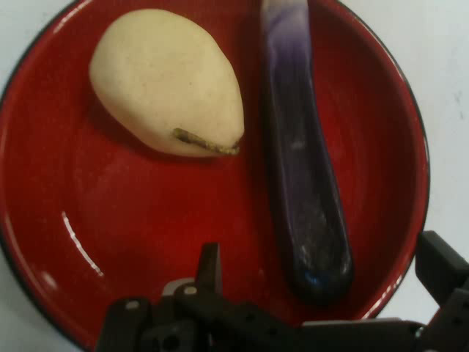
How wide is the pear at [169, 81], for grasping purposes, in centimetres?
9.1 cm
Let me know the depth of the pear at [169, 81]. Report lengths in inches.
9.0 in
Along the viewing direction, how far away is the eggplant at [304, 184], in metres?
0.257 m
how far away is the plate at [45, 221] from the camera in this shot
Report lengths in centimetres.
25.0 cm
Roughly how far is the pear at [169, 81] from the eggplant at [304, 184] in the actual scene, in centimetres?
9.5 cm
